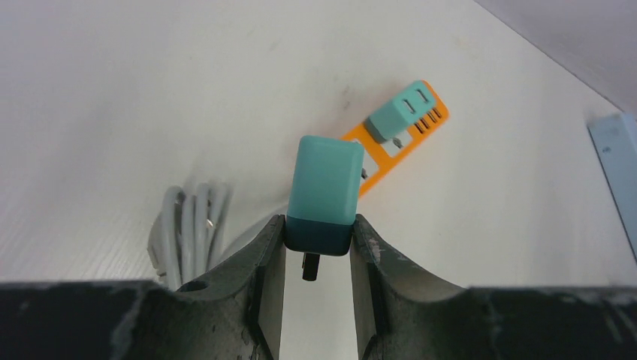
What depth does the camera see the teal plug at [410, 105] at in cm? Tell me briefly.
About 24.6 centimeters from the camera.
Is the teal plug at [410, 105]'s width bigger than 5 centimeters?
No
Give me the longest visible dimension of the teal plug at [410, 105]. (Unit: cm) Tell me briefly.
5.7 centimeters or so.
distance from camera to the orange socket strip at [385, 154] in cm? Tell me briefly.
Roughly 28.1 centimeters.
